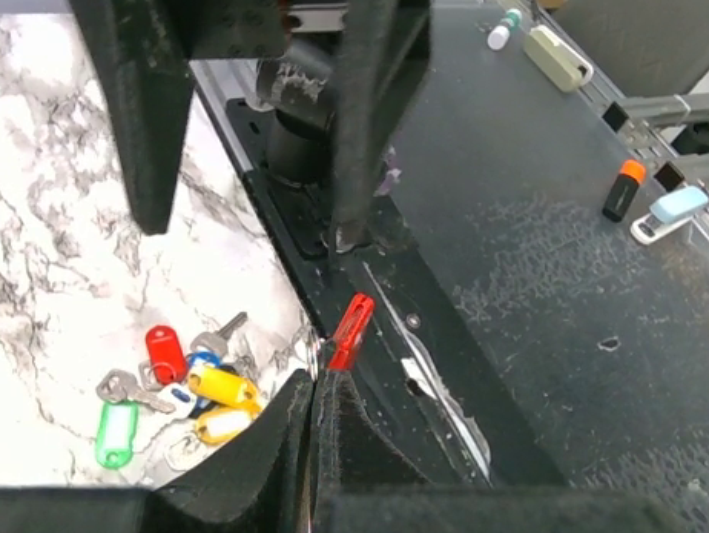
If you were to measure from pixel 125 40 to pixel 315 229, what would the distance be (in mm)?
352

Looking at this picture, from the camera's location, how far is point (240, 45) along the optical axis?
0.22m

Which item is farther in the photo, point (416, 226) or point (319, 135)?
point (416, 226)

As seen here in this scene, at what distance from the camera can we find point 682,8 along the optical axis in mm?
1333

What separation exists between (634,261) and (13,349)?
0.58 meters

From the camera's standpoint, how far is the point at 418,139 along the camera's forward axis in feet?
2.16

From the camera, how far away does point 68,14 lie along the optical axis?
2.009 feet

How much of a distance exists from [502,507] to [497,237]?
0.58 m

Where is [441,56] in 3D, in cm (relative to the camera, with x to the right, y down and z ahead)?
(10.9, -26.4, 77.8)

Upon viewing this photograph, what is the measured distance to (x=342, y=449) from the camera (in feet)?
0.30

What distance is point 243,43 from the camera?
0.22 m

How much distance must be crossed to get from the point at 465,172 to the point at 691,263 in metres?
0.28

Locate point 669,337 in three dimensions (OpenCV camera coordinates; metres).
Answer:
(0.309, 0.070, 0.587)

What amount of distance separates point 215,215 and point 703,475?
46.6 centimetres

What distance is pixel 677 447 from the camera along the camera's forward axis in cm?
50.4

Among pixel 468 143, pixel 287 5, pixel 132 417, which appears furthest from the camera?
pixel 468 143

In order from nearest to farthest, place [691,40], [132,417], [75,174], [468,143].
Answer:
[132,417]
[75,174]
[468,143]
[691,40]

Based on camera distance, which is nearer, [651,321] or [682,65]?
[651,321]

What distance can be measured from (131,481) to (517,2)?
87.6 centimetres

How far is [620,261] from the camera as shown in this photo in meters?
0.64

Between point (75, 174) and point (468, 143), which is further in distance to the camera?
point (468, 143)

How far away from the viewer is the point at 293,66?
0.45 meters

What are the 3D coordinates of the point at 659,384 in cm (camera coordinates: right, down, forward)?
(27.8, 10.8, 54.3)
